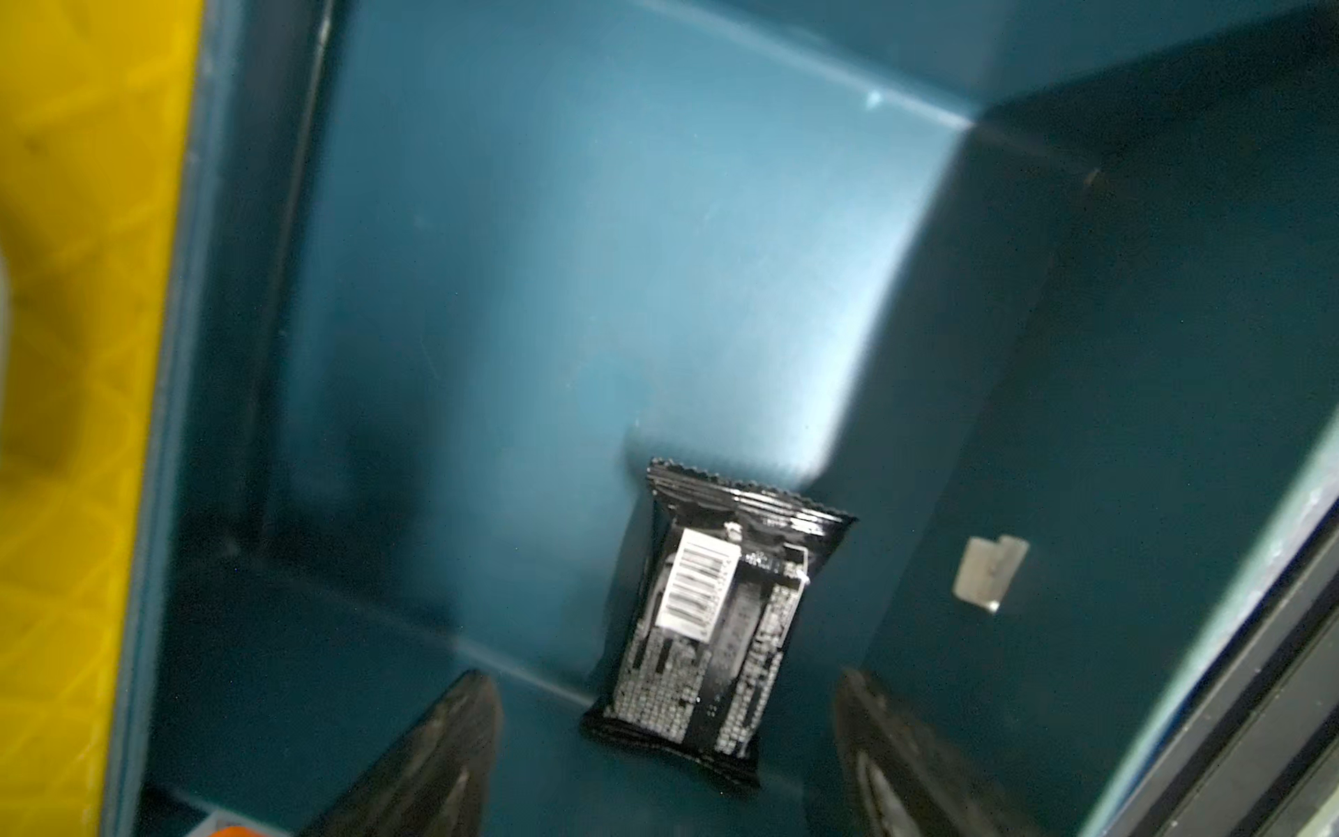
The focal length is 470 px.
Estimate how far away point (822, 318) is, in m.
0.126
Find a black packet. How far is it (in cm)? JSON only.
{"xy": [750, 538], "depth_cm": 12.3}
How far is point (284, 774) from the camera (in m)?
0.104
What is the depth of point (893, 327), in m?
0.125
